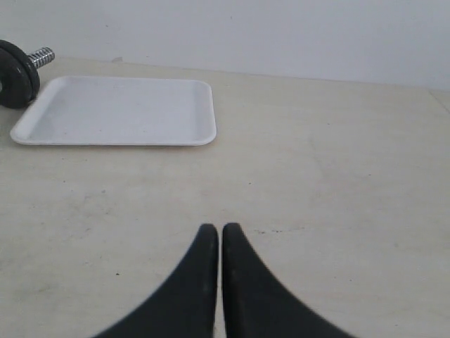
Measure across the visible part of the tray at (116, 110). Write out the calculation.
Physical size ≈ 26.5 cm
Edge pixels: (25, 110), (214, 110)
Apparent size = 214 − 25 = 189 px
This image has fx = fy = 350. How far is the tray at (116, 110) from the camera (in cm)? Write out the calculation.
Depth = focal length × physical size ÷ apparent size = 350 × 26.5 ÷ 189 = 49.1 cm
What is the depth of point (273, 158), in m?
0.452
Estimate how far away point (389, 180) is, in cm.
43.1
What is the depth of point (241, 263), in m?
0.090
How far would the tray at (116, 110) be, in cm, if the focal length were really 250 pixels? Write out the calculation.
Depth = focal length × physical size ÷ apparent size = 250 × 26.5 ÷ 189 = 35.1 cm
